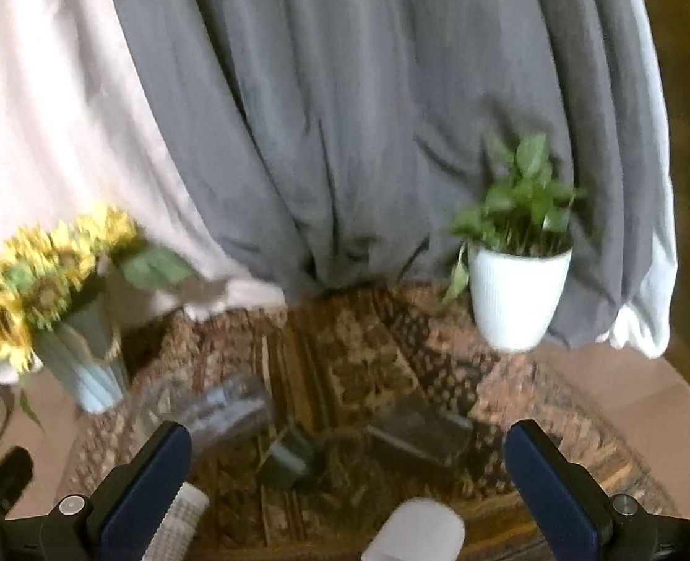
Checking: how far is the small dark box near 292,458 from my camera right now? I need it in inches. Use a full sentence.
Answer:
Relative to the camera, the small dark box near 292,458 sits at a depth of 12.4 inches.
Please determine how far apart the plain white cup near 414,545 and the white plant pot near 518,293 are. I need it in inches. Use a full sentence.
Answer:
distance from the plain white cup near 414,545 to the white plant pot near 518,293 is roughly 12.3 inches
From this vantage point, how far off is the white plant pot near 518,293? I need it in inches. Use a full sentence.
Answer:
The distance from the camera to the white plant pot near 518,293 comes out to 16.7 inches.
